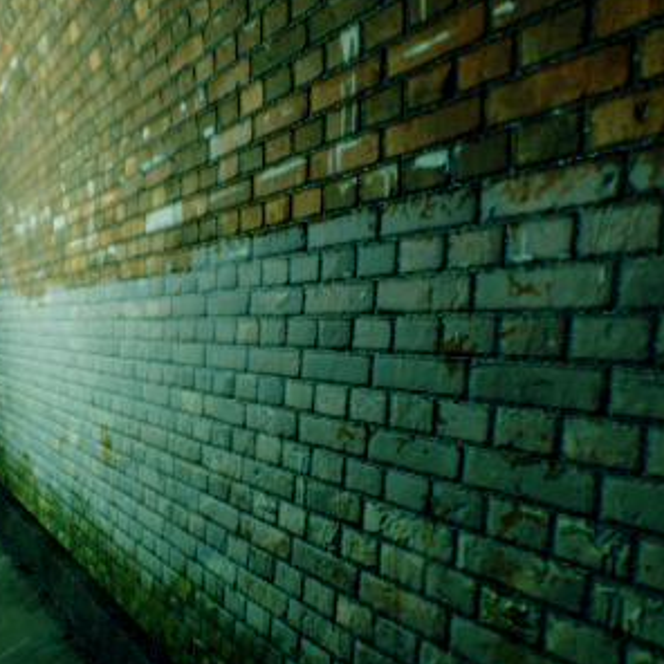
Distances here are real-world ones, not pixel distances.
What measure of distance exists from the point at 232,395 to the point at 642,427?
4.66ft

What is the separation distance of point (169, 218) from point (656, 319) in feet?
6.70

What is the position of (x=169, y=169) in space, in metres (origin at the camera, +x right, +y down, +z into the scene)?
(-0.68, -0.65, 2.92)

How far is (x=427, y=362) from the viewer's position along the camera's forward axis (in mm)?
1725

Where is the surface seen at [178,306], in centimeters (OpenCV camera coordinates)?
(-63, -10, 284)

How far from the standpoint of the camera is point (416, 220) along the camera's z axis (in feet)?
5.84

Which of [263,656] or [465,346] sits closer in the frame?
[465,346]

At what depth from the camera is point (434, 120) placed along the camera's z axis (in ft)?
5.72

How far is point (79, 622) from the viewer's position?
3396mm

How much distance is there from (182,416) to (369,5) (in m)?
1.56

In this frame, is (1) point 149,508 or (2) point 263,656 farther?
(1) point 149,508

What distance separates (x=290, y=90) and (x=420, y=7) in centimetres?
53

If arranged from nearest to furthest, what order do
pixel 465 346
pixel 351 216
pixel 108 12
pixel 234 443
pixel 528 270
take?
pixel 528 270 < pixel 465 346 < pixel 351 216 < pixel 234 443 < pixel 108 12

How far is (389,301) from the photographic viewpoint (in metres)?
1.84

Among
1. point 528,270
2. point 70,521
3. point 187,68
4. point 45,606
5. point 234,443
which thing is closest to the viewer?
point 528,270

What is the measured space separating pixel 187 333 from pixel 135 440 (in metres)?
0.72

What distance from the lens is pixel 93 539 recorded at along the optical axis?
360 cm

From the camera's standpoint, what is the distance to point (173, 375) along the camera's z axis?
9.36 ft

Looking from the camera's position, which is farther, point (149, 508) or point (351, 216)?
point (149, 508)

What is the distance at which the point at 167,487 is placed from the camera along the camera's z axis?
286 cm

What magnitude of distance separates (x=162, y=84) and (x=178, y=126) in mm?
232

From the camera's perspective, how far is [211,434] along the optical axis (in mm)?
2564

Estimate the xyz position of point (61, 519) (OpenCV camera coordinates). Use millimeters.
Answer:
(-1670, 1159, 4108)
